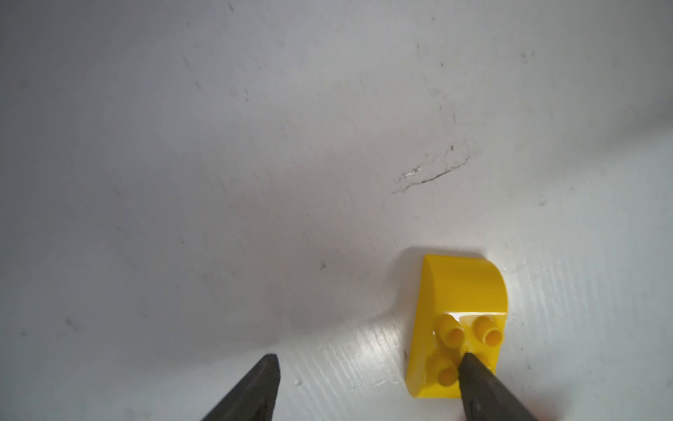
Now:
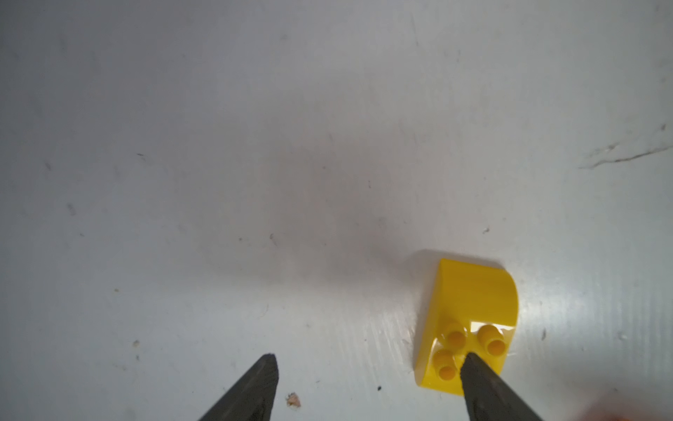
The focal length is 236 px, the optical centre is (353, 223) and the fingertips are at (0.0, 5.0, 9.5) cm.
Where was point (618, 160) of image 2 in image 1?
[423, 181]
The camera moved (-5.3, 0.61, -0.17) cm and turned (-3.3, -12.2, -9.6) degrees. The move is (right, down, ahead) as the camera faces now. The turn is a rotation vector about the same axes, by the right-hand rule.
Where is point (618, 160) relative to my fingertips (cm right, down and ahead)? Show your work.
Match in image 1: (423, 181)
Lens distortion: small
Without the rotation = (423, 181) rotated by (3.3, 12.2, 9.6) degrees = (492, 180)
Parallax in x = 492 - 618 = -126 px
Pixels from centre = 492 - 353 = 139 px
Depth = (focal length * move right - pixels from centre * move ahead) / parallax = (236 * (-5.3) - 139 * (-0.17)) / (-126) = (-1250.8 - (-23.63)) / (-126) = -1227.17 / (-126) = 9.7 cm
Right of the camera = (x - centre x) * depth / focal length = (618 - 353) * 9.7 / 236 = 10.9 cm
Down from the camera = (y - centre y) * depth / focal length = (160 - 223) * 9.7 / 236 = -2.6 cm
Offset = (right, down, depth) - fingertips = (10.9, -2.6, 9.7) - (0.0, 5.0, 9.5) = (10.9, -7.6, 0.2) cm
Is that point where the fingertips would close? no
